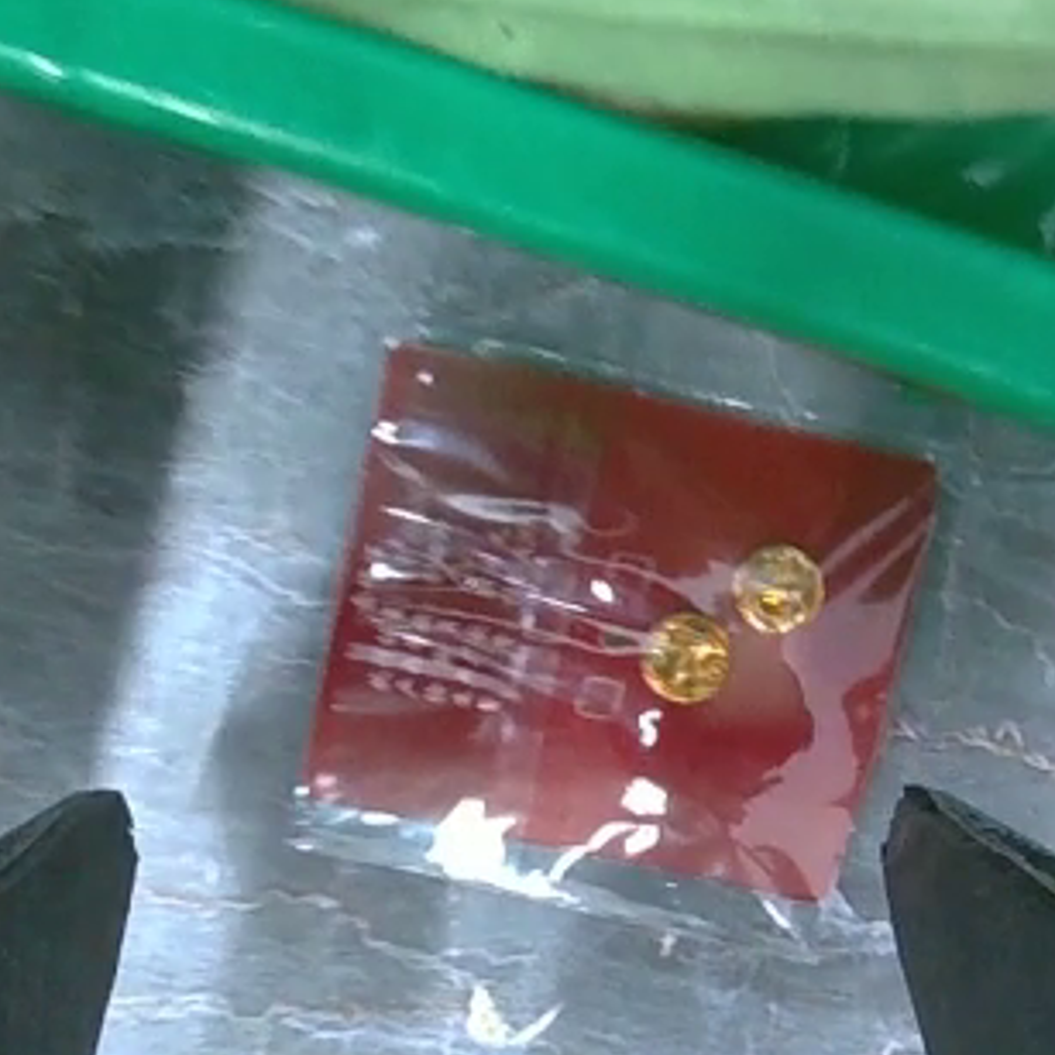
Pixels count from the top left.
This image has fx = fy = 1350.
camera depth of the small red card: 16.7 cm
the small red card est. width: 7.0 cm
